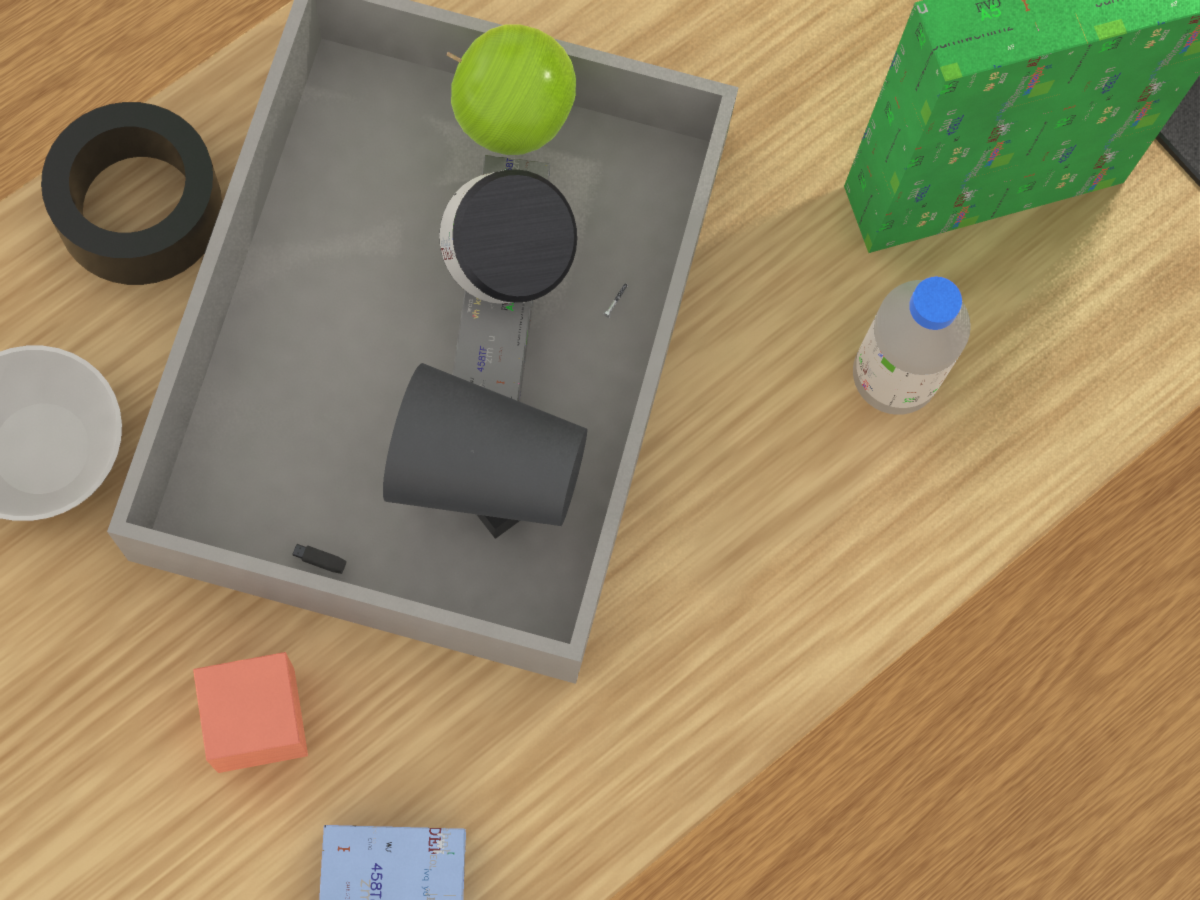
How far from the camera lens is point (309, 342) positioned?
1385 millimetres

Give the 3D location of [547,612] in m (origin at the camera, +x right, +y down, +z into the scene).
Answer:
(-0.034, 0.105, 1.339)

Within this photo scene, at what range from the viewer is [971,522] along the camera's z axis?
1.373 metres

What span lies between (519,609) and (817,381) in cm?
25.5

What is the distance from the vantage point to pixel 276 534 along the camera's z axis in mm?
1346

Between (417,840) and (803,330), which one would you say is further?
(803,330)

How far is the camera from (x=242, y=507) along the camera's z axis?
1.350 metres

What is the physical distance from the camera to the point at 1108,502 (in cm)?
206.6

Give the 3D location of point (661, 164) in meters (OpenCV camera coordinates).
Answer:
(0.043, -0.197, 1.434)

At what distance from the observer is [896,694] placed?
200.1cm

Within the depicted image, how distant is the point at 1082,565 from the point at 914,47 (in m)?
0.950

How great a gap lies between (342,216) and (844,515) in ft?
1.296

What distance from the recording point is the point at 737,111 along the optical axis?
1.451 metres

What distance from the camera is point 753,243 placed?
1.423 m

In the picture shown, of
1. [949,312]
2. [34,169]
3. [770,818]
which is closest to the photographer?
[949,312]

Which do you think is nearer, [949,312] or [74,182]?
[949,312]

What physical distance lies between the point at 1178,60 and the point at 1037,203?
0.194 m
